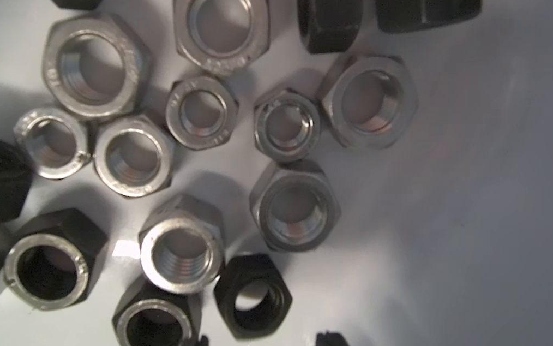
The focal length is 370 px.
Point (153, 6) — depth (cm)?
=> 9.6
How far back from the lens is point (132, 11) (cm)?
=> 9.6
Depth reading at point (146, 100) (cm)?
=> 10.2
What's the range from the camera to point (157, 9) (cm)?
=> 9.7
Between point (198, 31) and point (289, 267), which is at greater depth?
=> point (289, 267)
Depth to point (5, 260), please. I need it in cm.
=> 9.7
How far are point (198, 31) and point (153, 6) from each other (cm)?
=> 1.3
